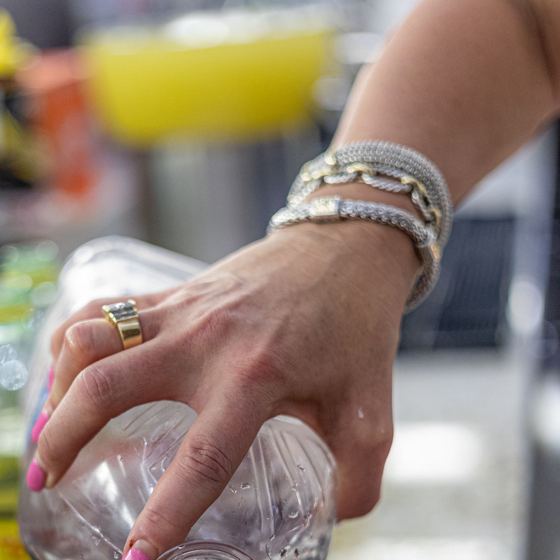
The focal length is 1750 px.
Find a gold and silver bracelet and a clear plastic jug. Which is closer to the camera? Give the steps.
Gold and silver bracelet: pixel (382, 178), depth ≈ 71.5 cm
Clear plastic jug: pixel (226, 540), depth ≈ 63.0 cm
Compare the depths: 63.0 < 71.5
Answer: clear plastic jug
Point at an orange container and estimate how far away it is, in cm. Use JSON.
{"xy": [62, 119], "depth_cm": 145.2}
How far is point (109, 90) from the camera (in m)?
1.575
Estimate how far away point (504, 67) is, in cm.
77.1
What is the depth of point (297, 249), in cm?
68.5
